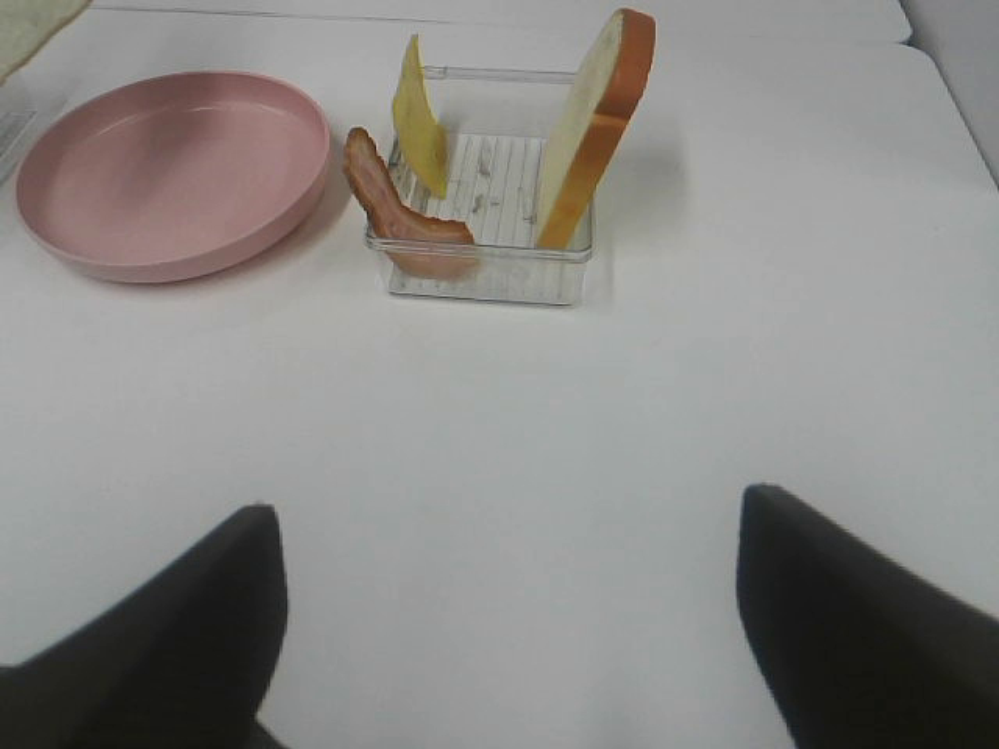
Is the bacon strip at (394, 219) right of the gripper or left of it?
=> left
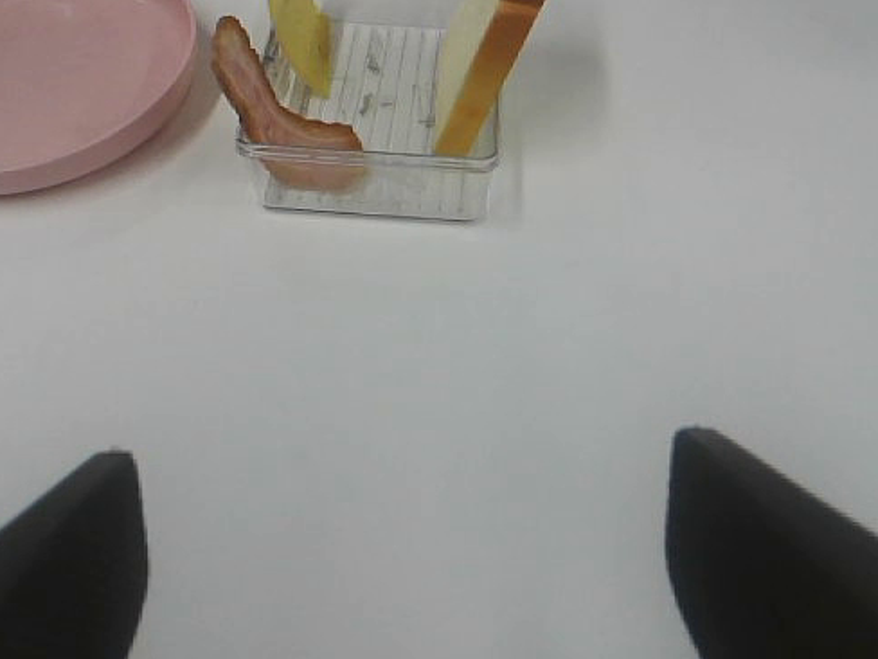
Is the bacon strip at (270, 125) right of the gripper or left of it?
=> left
